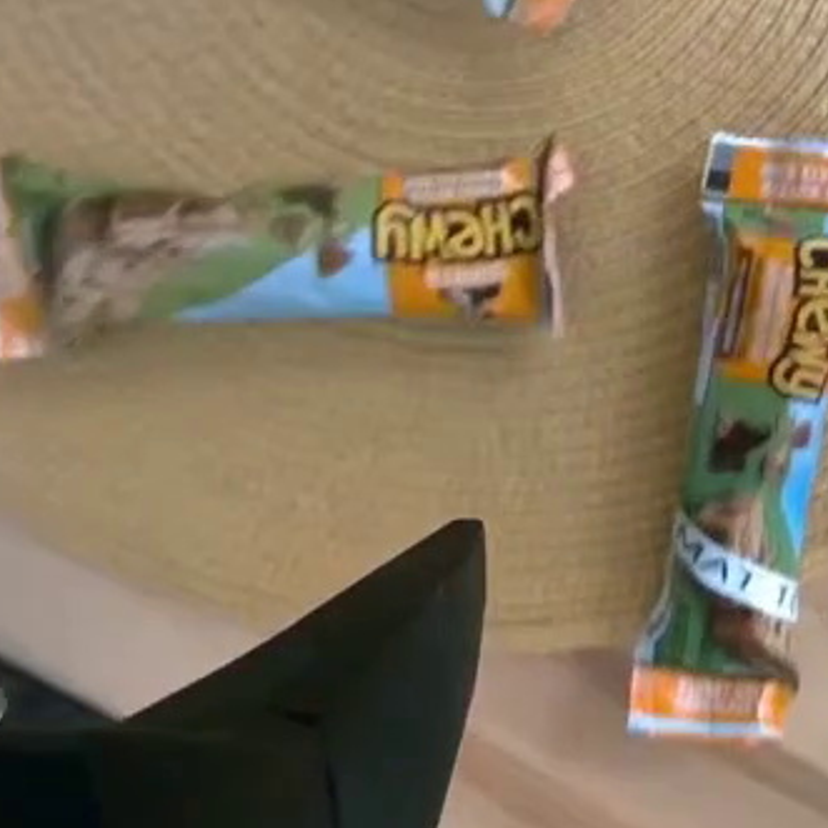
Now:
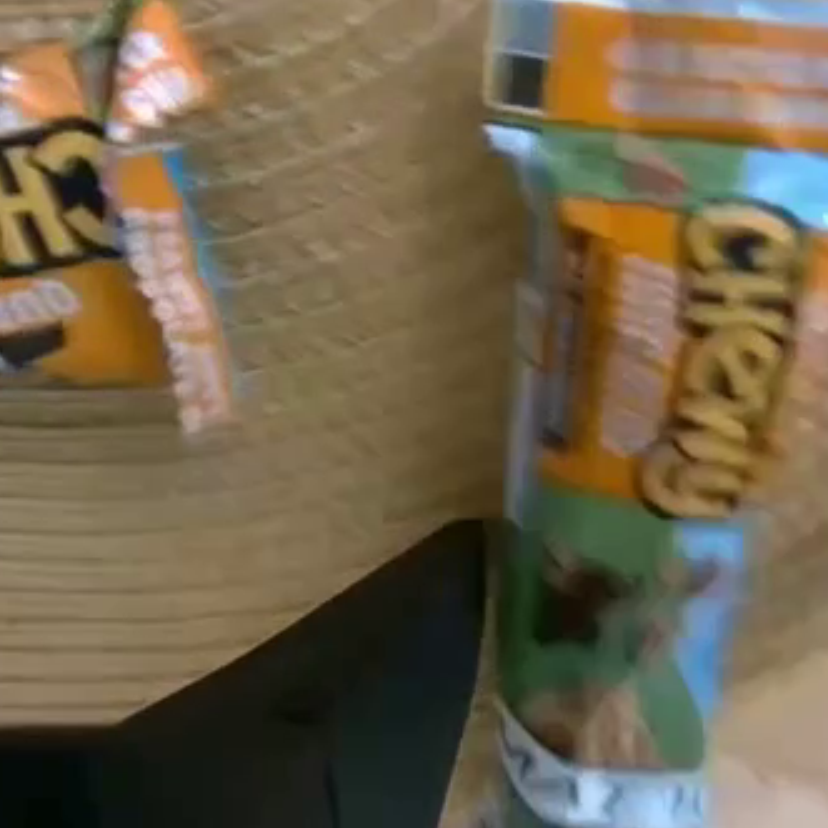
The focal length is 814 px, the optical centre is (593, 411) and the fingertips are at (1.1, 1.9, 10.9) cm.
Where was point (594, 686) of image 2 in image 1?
[739, 499]
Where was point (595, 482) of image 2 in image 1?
[747, 377]
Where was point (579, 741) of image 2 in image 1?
[729, 536]
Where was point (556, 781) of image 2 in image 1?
[715, 561]
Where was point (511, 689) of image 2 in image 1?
[692, 498]
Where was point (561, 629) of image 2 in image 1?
[723, 463]
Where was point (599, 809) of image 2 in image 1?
[737, 585]
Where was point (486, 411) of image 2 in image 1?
[679, 351]
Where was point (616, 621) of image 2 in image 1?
[755, 457]
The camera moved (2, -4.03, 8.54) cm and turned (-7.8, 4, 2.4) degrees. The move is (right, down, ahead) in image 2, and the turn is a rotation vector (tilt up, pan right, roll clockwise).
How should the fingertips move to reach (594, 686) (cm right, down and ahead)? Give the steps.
Same point in image 1: (739, 499)
Lens distortion: small
Corrected for the turn = (739, 499) rotated by (7.8, -4, -2.4) degrees = (682, 383)
Disparity in y = 383 - 686 = -303 px
Pixels from centre = 383 - 411 = -28 px
Depth = (focal length * move down - pixels from centre * move ahead) / disparity = (814 * (-4.03) - (-28) * 8.54) / (-303) = (-3280.42 - (-239.12)) / (-303) = -3041.3 / (-303) = 10.0 cm
Right of the camera = (x - centre x) * depth / focal length = (594 - 593) * 10.0 / 814 = 0.0 cm
Down from the camera = (y - centre y) * depth / focal length = (686 - 411) * 10.0 / 814 = 3.4 cm
Offset = (right, down, depth) - fingertips = (0.0, 3.4, 10.0) - (1.1, 1.9, 10.9) = (-1.1, 1.5, -0.9) cm
Would the fingertips close on that exact spot? maybe
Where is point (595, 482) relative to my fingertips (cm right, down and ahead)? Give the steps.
Same point in image 1: (747, 377)
Lens distortion: small
Corrected for the turn = (747, 377) rotated by (7.8, -4, -2.4) degrees = (687, 260)
Disparity in y = 260 - 482 = -222 px
Pixels from centre = 260 - 411 = -151 px
Depth = (focal length * move down - pixels from centre * move ahead) / disparity = (814 * (-4.03) - (-151) * 8.54) / (-222) = (-3280.42 - (-1289.54)) / (-222) = -1990.88 / (-222) = 9.0 cm
Right of the camera = (x - centre x) * depth / focal length = (595 - 593) * 9.0 / 814 = 0.0 cm
Down from the camera = (y - centre y) * depth / focal length = (482 - 411) * 9.0 / 814 = 0.8 cm
Offset = (right, down, depth) - fingertips = (0.0, 0.8, 9.0) - (1.1, 1.9, 10.9) = (-1.1, -1.1, -1.9) cm
Would the fingertips close on that exact spot? maybe
